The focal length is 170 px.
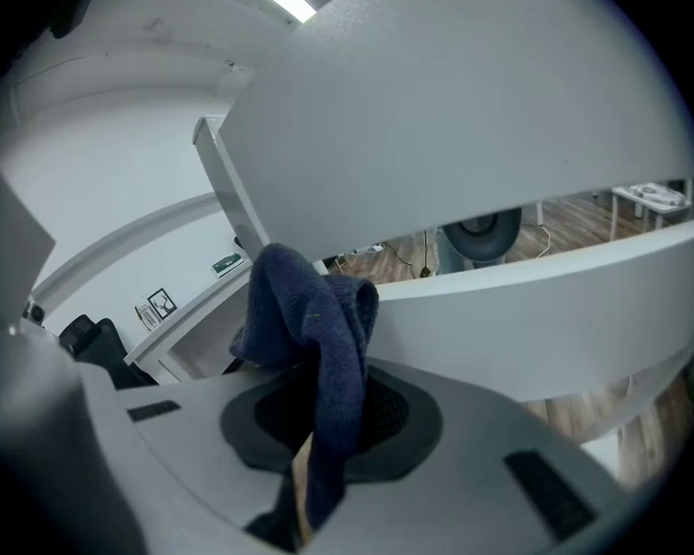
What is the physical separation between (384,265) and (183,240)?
1882 millimetres

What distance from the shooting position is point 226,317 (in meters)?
1.33

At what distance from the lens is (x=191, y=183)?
1058 millimetres

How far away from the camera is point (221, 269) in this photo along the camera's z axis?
0.74 m

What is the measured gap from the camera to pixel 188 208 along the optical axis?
1.10 meters

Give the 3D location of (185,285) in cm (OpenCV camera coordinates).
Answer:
(-130.0, 7.1, 105.6)

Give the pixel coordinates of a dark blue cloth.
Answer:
(315, 315)

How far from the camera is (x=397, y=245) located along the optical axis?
2045 mm

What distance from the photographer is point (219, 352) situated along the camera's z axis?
1.21m

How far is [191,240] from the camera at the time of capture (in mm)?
1134

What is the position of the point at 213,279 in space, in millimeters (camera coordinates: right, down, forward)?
(-1166, 17, 1260)

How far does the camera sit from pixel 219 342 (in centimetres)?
123.4

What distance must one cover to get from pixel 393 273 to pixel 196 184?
197.0 centimetres
